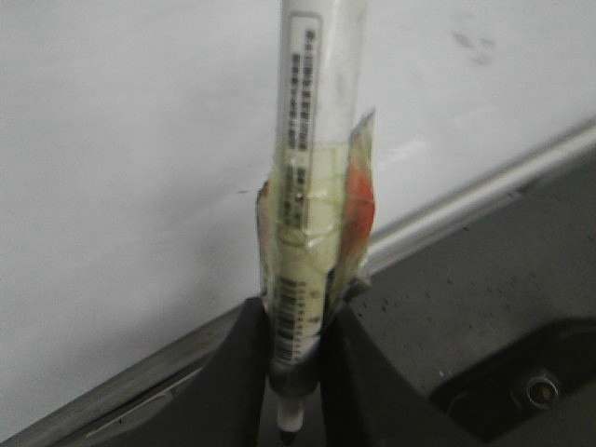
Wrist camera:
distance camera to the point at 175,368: 0.254 meters.
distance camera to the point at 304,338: 0.102 meters.
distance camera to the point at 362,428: 0.066 meters.
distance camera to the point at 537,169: 0.253 meters.
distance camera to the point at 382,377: 0.081 meters.
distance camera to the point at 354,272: 0.109 meters.
